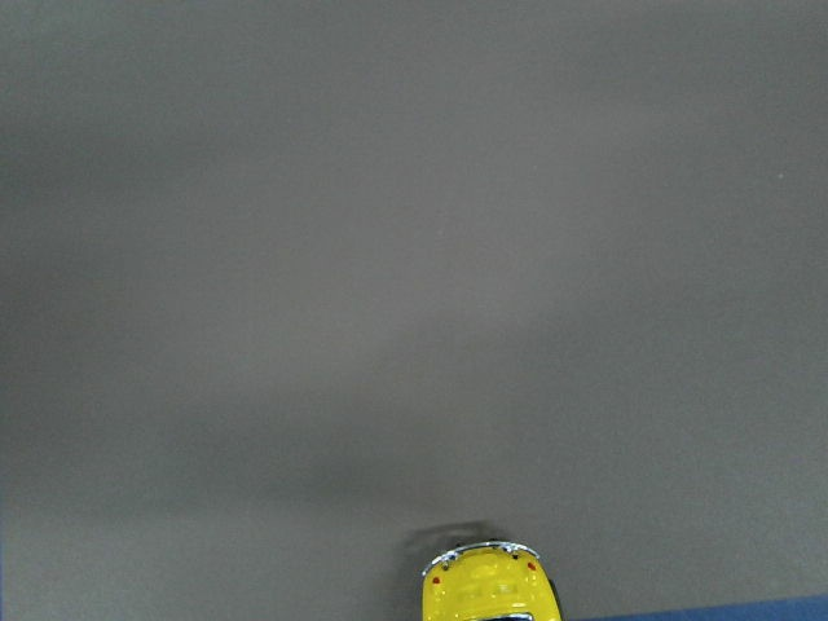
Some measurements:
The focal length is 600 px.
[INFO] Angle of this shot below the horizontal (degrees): 82 degrees
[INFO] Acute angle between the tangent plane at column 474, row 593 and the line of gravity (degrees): 43 degrees
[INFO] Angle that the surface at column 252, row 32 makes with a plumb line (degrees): 90 degrees
